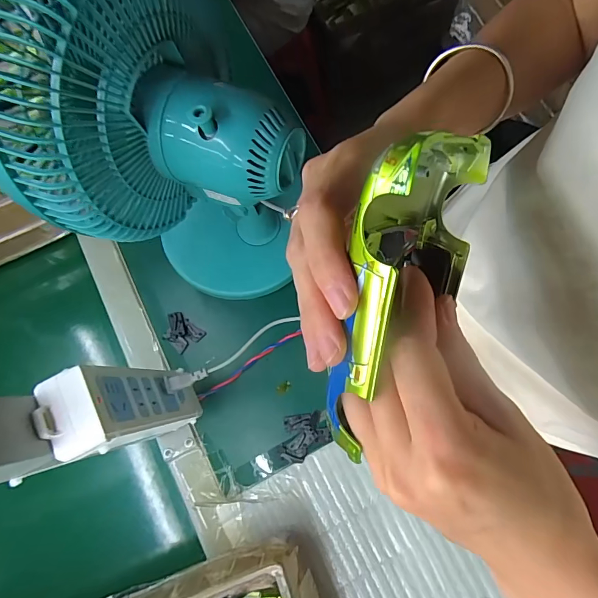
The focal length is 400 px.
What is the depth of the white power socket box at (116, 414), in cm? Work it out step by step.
Edge pixels: (36, 432), (193, 379)
Actual size: about 13.8 cm
Size in the image = sqrt((193 - 36)^2 + (432 - 379)^2) = 166 px
Depth = focal length * actual size / size in the image = 400 * 13.8 / 166 = 33.3 cm
